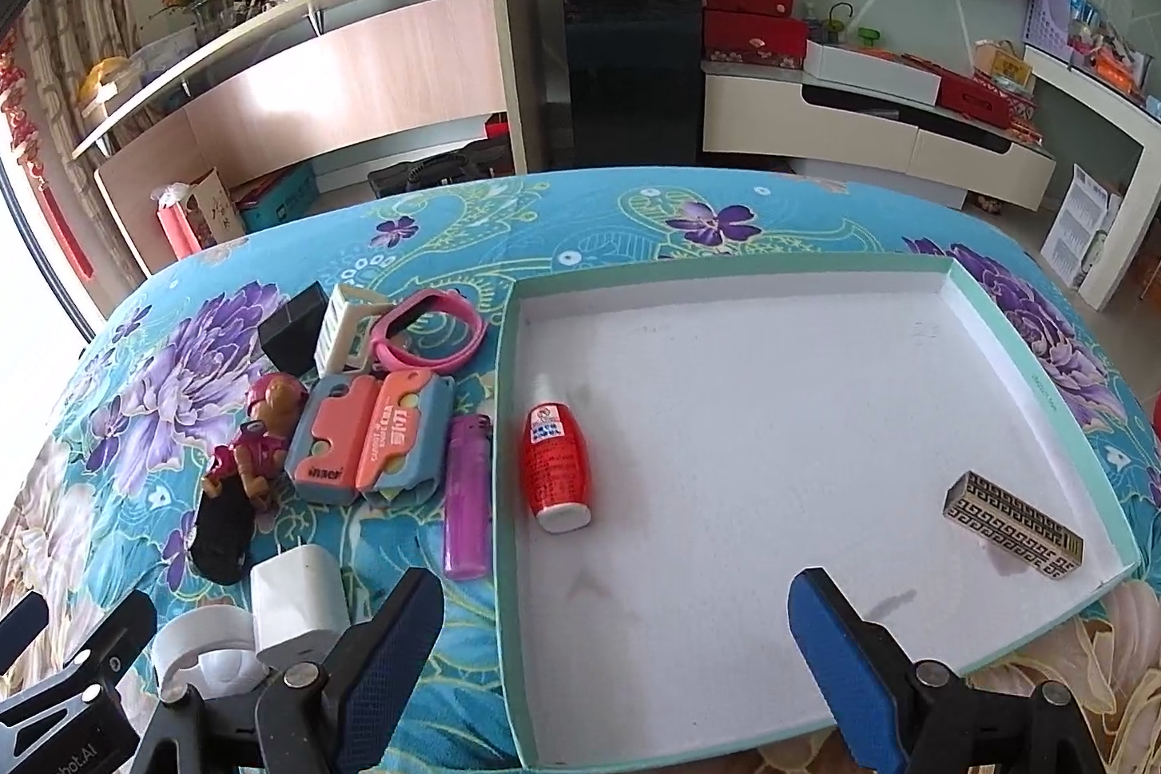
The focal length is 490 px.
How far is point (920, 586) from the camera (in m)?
0.168
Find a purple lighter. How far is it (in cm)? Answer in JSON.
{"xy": [465, 557], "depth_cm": 18.5}
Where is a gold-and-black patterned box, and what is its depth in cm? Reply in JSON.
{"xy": [976, 504], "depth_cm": 16.7}
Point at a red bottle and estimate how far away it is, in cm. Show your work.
Location: (554, 453)
Edge pixels: (521, 459), (586, 451)
Apparent span = √((586 - 521)² + (459 - 451)²) = 65 px
Physical span ≈ 2.7 cm
Depth = focal length × physical span / apparent span = 490 × 2.7 / 65 = 20.4 cm
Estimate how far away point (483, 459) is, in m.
0.213
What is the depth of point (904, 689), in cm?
6.5
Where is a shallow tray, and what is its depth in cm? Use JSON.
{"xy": [776, 417], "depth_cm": 22.3}
